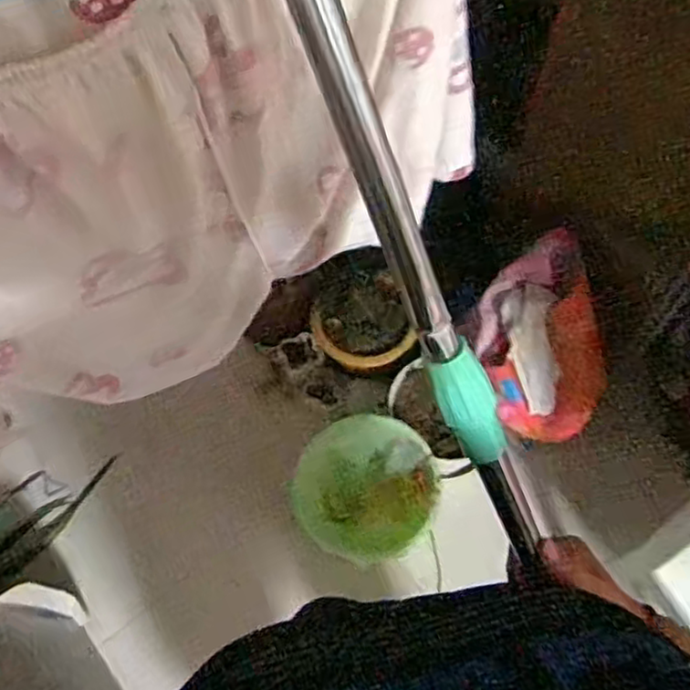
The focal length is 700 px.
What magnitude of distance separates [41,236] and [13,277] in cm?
4.3

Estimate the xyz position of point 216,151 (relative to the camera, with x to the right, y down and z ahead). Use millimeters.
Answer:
(-78, -119, 427)

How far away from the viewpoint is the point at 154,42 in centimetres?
33.3

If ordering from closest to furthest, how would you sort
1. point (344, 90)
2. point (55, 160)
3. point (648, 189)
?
point (344, 90) < point (55, 160) < point (648, 189)

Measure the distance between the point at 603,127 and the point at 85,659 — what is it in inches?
52.12

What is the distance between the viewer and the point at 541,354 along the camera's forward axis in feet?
3.990

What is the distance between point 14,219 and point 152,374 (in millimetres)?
239

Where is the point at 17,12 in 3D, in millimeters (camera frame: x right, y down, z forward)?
(-143, -145, 305)

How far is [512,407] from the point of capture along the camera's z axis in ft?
4.131

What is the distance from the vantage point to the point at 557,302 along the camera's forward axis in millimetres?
1231

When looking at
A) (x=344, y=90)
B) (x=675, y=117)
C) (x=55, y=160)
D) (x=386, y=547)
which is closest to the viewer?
(x=344, y=90)

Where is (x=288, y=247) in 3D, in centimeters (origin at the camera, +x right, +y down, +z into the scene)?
(-4.3, -7.5, 53.6)

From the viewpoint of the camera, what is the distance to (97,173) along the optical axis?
398 millimetres

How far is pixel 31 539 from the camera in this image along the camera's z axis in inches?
59.62

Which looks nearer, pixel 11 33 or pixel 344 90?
pixel 344 90

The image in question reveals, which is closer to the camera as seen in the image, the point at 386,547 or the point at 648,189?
the point at 648,189

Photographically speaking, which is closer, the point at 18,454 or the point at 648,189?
the point at 648,189

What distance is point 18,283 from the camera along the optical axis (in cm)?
45.1

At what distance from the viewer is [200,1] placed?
1.061 ft

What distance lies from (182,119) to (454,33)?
17.0 centimetres

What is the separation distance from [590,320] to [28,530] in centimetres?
123.9

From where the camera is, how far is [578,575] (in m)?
0.477

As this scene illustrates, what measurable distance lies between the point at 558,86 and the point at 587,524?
0.880 meters
